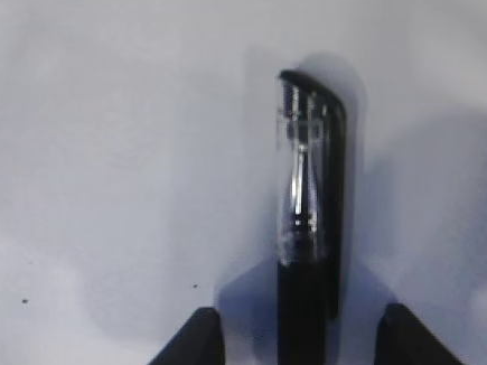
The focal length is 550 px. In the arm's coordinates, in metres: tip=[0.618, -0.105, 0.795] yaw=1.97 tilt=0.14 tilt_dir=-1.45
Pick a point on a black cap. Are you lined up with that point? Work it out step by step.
Black cap: pixel (303, 240)
Spot straight below the gripper: (295, 322)
Offset right in the picture ~ 0.002 m
Offset up in the picture ~ 0.024 m
Picture right, in the arm's axes = (cos(yaw), sin(yaw)) = (cos(1.97), sin(1.97)) = (-0.389, 0.921)
Picture up, in the arm's axes = (-sin(yaw), cos(yaw)) = (-0.921, -0.389)
Move = offset right * picture right + offset up * picture up = 0.002 * (-0.389, 0.921) + 0.024 * (-0.921, -0.389) = (-0.023, -0.007) m
New position = tip + move = (0.618, -0.105) + (-0.023, -0.007) = (0.595, -0.112) m
Length of the move = sqrt((-0.023)**2 + (-0.007)**2) = 0.024 m
Lined up (within 0.02 m)? 0.024 >= 0.02, so no
